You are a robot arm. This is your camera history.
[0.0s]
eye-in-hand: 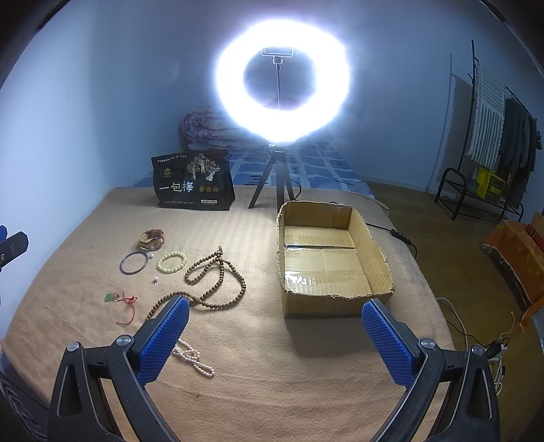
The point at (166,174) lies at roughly 52 cm from the camera.
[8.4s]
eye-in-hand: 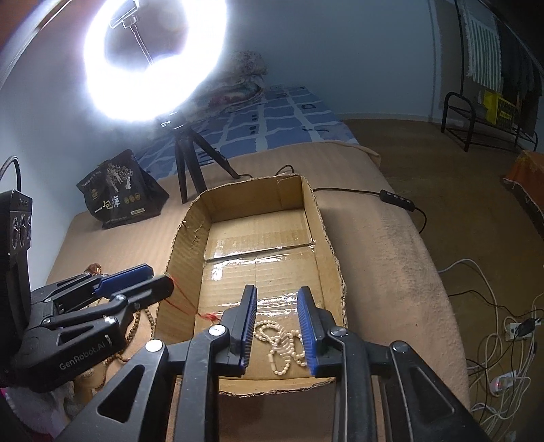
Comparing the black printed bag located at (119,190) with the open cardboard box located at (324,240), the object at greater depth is the black printed bag.
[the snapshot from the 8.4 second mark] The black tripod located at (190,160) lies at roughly 31 cm from the camera.
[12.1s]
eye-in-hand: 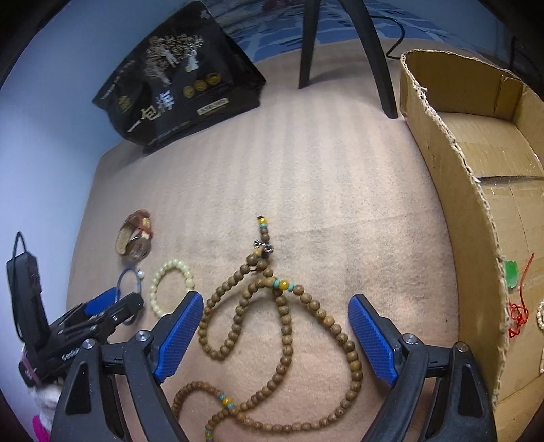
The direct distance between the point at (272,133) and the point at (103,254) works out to 31 cm.
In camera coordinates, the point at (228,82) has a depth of 19 cm.
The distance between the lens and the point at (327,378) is 10 cm.
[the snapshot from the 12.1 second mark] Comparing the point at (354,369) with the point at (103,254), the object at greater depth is the point at (103,254).
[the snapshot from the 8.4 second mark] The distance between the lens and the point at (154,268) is 31 cm.
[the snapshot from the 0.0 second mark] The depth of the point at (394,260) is 41 cm.
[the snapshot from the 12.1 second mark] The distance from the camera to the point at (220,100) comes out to 21 cm.
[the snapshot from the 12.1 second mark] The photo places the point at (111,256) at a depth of 24 cm.
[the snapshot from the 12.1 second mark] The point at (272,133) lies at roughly 19 cm from the camera.
